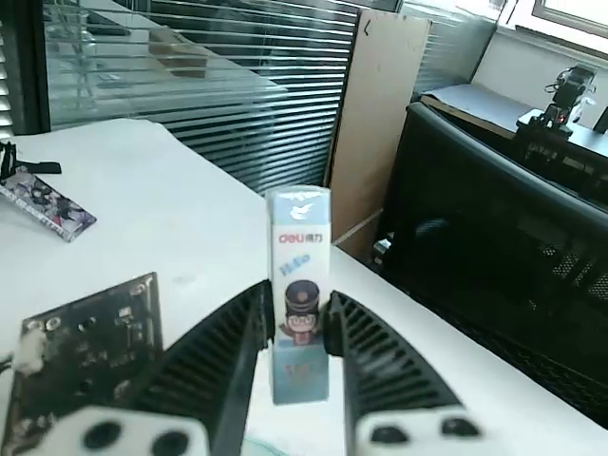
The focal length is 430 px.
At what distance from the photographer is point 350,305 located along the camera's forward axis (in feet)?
0.419

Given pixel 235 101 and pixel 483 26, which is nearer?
pixel 235 101

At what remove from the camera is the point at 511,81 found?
1656 millimetres

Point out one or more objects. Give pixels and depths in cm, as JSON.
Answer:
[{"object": "flat printed card", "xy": [42, 204], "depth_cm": 48.5}]

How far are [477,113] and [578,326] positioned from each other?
979mm

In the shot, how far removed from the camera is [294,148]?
115.1 cm

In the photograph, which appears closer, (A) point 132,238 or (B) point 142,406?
(B) point 142,406

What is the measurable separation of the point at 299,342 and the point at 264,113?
93.3 cm

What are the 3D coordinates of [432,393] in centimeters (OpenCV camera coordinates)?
(2.5, 3.4, 8.8)

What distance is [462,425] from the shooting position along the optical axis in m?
0.078

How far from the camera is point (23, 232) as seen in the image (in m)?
0.461

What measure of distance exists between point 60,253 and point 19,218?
0.255 feet

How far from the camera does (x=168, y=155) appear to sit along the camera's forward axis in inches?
26.78

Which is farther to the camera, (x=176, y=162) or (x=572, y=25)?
(x=572, y=25)

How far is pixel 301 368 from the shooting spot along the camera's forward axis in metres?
0.137

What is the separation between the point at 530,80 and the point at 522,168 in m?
1.373

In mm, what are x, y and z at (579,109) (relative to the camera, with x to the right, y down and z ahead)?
(636, -282, 1022)

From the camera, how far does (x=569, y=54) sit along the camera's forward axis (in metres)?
1.521
